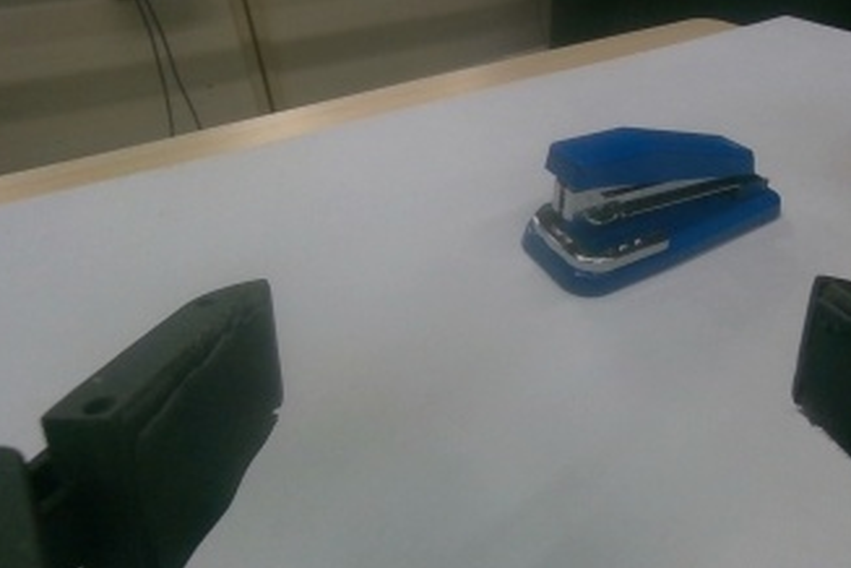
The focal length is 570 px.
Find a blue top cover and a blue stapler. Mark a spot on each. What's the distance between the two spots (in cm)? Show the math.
Blue top cover: at (623, 155), depth ≈ 23.8 cm
Blue stapler: at (659, 191), depth ≈ 26.6 cm
Gap in the image plane ≈ 2.7 cm
Depth gap = 26.6 − 23.8 = 2.8 cm
Straight-line distance = √(gap in the image plane² + depth gap²) = √(2.7² + 2.8²) = 3.9 cm
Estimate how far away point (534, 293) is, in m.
0.252
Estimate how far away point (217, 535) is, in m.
0.169
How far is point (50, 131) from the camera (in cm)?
115.4
